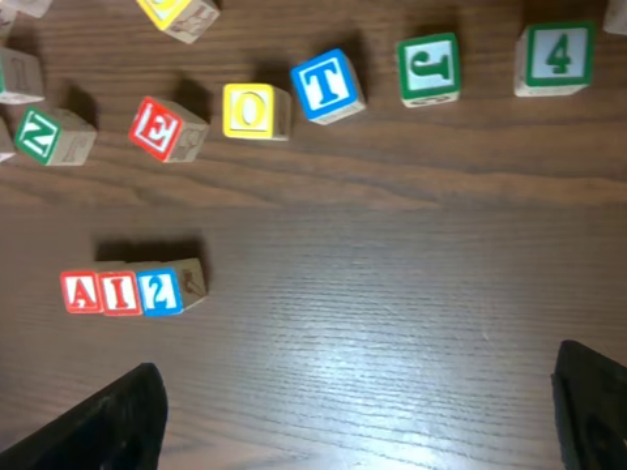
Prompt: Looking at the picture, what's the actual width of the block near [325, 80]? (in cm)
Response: roughly 3.2 centimeters

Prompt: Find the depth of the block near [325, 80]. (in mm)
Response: roughly 227 millimeters

